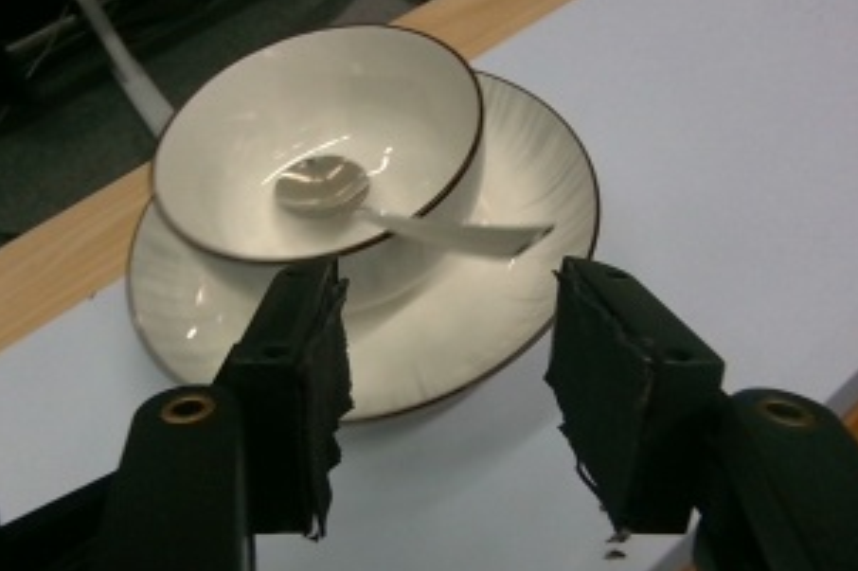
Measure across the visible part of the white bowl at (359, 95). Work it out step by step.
Physical span ≈ 11.0 cm
Edges: (155, 167), (481, 121)
Span in pixels = sqrt((481 - 155)^2 + (167 - 121)^2) = 329 px
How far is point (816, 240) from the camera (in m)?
0.228
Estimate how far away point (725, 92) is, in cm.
28.1
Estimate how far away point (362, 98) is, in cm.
24.0
